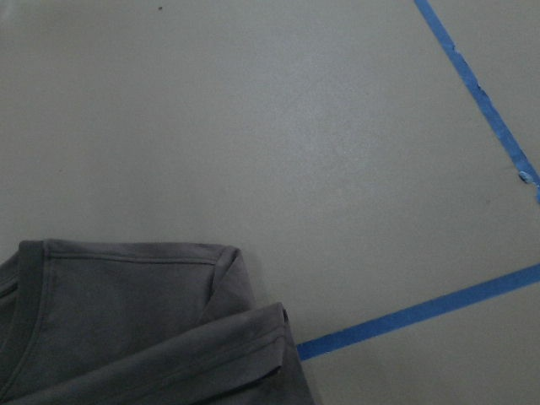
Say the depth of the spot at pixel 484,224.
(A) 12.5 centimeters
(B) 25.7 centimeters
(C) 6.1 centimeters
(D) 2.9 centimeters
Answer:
(B) 25.7 centimeters
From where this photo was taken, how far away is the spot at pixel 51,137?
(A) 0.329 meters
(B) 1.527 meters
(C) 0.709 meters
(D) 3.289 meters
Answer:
(A) 0.329 meters
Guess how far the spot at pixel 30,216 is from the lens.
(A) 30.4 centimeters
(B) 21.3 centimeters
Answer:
(A) 30.4 centimeters
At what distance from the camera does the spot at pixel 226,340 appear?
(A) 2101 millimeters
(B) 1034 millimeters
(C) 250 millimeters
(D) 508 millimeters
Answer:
(C) 250 millimeters
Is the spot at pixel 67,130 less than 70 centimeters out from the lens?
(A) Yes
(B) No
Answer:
(A) Yes
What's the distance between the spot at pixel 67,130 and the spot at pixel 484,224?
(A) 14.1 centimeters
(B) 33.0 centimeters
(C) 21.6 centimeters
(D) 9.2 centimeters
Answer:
(B) 33.0 centimeters
